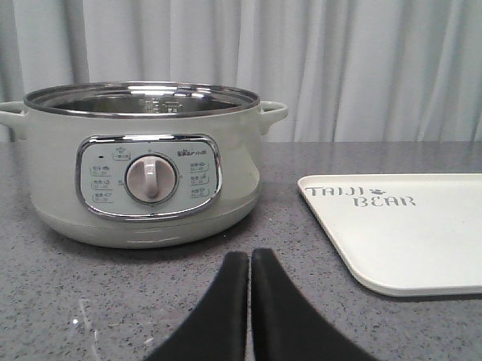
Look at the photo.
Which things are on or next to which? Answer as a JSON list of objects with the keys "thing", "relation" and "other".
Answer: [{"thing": "pot", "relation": "on", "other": "speckled counter"}, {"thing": "white board", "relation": "on", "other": "speckled counter"}, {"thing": "white board", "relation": "next to", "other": "pot"}]
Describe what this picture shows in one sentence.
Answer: A pale, round cooker-like pot with a dark inside and a dial on its front sits on a speckled grey counter beside a flat white board, with a pale curtain-like backdrop behind and a dark pointed shape at the bottom edge.
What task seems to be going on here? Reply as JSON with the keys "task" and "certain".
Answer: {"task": "possibly reaching toward the items on the counter; nothing is being held yet", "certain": false}
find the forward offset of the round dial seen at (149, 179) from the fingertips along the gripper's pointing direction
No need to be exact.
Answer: Around 19 cm forward.
